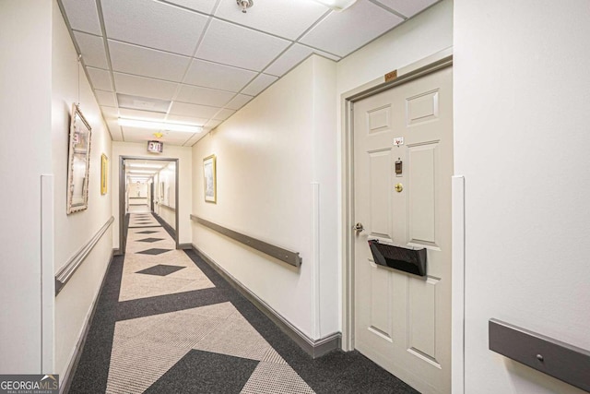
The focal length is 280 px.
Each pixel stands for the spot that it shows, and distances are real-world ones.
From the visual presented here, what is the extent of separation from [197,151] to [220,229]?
2587 millimetres

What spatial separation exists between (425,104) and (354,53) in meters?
0.85

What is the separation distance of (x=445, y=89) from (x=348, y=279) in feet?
5.44

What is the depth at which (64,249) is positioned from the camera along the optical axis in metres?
2.02

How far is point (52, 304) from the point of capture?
1.63 metres

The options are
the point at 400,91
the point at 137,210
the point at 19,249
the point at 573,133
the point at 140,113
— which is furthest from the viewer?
the point at 137,210

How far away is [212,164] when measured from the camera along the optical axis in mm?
5195

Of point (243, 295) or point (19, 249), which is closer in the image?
point (19, 249)

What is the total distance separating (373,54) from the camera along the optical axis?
2.23 metres

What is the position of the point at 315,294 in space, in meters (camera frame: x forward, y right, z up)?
(2.46, 0.18, -0.86)

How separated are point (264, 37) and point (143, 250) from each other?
6361 mm

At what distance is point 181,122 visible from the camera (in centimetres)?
473

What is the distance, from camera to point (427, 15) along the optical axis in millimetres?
1853

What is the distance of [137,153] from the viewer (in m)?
6.48

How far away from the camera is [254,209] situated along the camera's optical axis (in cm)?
356

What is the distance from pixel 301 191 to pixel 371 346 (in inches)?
57.5

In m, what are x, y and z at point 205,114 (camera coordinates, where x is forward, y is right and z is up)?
(4.30, -1.38, 1.26)

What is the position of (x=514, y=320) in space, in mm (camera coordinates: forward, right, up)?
(1240, 974, -547)

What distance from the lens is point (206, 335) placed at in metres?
2.79

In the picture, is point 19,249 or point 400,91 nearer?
point 19,249

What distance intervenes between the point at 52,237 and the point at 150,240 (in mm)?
7343

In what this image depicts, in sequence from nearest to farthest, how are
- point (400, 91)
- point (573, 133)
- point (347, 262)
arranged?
point (573, 133) → point (400, 91) → point (347, 262)

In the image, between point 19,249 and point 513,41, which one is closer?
point 513,41
